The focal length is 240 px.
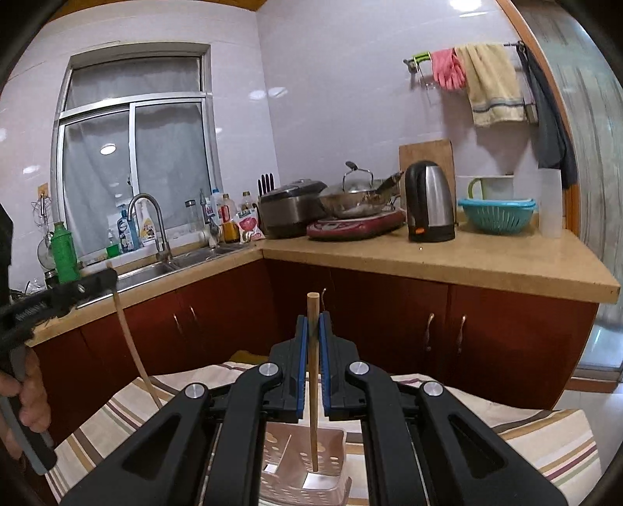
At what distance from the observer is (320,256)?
714 mm

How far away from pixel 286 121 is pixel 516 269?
1.59 meters

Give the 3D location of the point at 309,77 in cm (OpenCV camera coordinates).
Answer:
(-2.0, -116.2, 116.9)

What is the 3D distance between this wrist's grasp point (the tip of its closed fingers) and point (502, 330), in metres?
0.48

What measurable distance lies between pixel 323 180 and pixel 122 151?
1321 mm

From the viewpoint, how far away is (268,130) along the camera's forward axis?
5.091 feet

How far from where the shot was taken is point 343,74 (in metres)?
1.01

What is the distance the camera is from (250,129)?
1.46m

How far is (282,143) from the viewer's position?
1.53m

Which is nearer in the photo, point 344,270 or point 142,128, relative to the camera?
point 344,270

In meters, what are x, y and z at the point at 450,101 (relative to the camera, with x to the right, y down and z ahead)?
(0.580, -0.680, 0.704)

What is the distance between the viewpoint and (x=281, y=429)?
211 millimetres

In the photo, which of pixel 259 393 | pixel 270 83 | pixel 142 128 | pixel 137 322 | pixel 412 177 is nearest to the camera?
pixel 259 393

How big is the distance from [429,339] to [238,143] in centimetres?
154.8

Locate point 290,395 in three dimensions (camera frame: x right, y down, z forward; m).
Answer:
(-0.007, 0.041, 0.066)

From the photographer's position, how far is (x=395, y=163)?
1.01 meters

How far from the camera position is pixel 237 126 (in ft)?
4.54

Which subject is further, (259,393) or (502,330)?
(502,330)

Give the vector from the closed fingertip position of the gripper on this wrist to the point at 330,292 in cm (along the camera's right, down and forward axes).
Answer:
(5.5, 5.4, 60.6)

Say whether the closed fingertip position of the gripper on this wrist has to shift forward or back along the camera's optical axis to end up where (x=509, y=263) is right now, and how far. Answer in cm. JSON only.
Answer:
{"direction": "forward", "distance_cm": 23.8}

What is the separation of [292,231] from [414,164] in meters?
0.60

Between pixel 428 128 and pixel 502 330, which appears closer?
pixel 502 330

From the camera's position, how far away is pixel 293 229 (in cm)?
102.7

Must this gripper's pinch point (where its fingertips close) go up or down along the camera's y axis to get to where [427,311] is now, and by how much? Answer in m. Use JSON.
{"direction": "down", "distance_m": 0.076}

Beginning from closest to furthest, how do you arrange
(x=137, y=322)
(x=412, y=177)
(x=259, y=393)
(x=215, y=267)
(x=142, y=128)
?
(x=259, y=393) < (x=412, y=177) < (x=137, y=322) < (x=215, y=267) < (x=142, y=128)

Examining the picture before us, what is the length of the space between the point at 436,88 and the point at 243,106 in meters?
1.28

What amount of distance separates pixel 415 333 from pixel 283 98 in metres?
1.64
